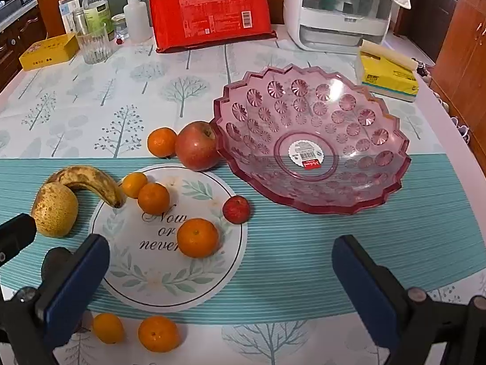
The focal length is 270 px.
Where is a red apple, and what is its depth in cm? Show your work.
Pixel: (196, 143)
Opposite edges: (191, 122), (201, 170)
Apparent size = √((201 - 191)² + (170 - 122)²) = 49 px
True size ≈ 6.4 cm
Depth = focal length · true size / apparent size = 270 · 6.4 / 49 = 35.3 cm
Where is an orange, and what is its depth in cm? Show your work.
Pixel: (198, 237)
Opposite edges: (177, 238), (218, 238)
Apparent size = 218 - 177 = 41 px
True size ≈ 4.5 cm
Depth = focal length · true size / apparent size = 270 · 4.5 / 41 = 29.6 cm
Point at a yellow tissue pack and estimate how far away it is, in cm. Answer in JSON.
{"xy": [54, 50], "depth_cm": 60.0}
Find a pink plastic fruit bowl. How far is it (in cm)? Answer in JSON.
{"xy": [309, 138], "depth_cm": 40.9}
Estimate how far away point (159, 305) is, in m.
0.259
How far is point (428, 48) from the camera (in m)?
2.143
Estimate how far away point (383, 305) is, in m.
0.066
